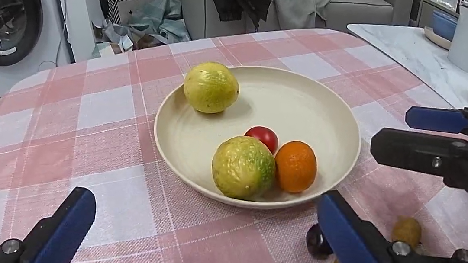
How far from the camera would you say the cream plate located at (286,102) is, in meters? I'd estimate 0.298 m.
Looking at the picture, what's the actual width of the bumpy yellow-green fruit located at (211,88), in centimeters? Around 5.1 cm, I'd say.
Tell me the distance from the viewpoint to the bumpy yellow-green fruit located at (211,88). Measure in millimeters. It's 249 mm away.
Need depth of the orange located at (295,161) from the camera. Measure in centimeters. 18.5 cm.
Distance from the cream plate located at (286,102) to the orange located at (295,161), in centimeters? I'd say 12.6 cm.
